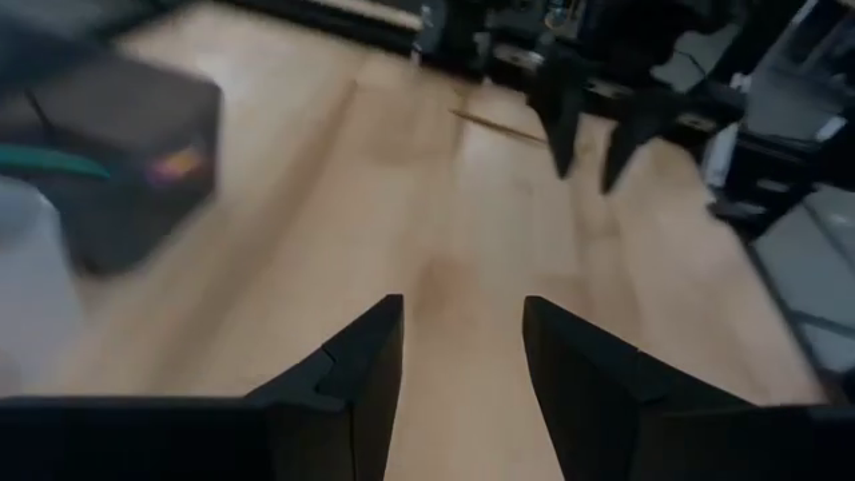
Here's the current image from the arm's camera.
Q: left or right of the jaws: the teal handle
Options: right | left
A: left
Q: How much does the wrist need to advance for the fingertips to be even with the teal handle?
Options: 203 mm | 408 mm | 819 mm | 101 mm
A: 203 mm
